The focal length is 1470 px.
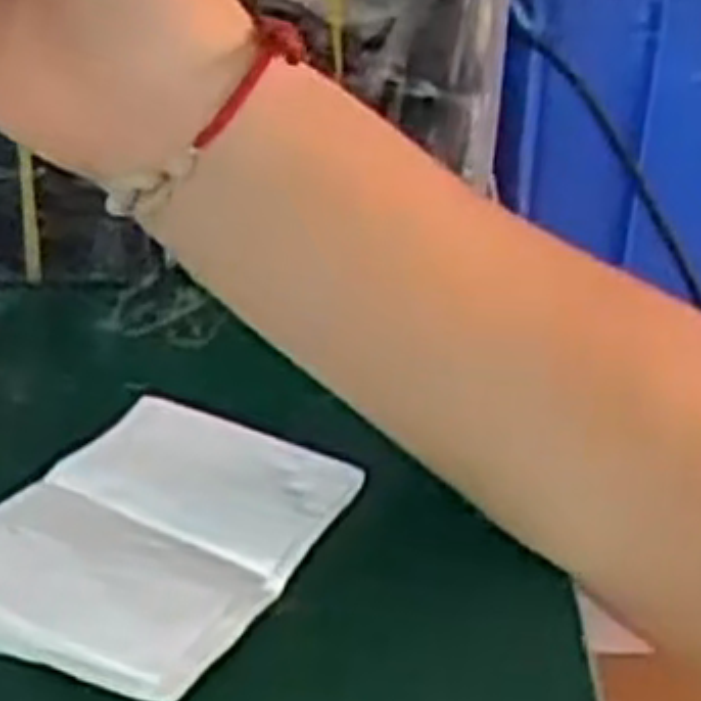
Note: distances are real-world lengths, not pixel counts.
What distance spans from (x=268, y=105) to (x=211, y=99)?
0.017m

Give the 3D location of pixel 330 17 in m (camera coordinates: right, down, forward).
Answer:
(-0.006, -0.101, 0.441)

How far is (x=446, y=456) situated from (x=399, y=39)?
0.141 metres

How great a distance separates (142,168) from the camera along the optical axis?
0.328 meters

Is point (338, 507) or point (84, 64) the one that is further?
point (338, 507)

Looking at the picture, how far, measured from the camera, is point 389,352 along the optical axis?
1.199 ft

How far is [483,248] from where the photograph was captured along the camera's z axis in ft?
1.214

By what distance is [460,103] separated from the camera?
0.461m

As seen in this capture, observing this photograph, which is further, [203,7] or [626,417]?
[626,417]

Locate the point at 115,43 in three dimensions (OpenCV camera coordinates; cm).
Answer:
(-5.1, -6.7, 31.5)

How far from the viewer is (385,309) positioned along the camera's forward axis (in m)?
0.364

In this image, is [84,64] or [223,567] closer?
[84,64]

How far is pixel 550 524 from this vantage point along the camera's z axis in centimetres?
37.8

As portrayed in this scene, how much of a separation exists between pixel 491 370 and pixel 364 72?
124 millimetres

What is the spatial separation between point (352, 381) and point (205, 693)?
84mm

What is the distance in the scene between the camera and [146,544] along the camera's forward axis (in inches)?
14.45

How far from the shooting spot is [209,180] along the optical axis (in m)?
0.340

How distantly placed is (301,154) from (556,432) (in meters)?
0.096

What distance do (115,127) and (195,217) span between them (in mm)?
31

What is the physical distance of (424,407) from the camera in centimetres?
37.0

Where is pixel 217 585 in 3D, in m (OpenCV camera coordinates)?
(-0.032, 0.056, 0.357)
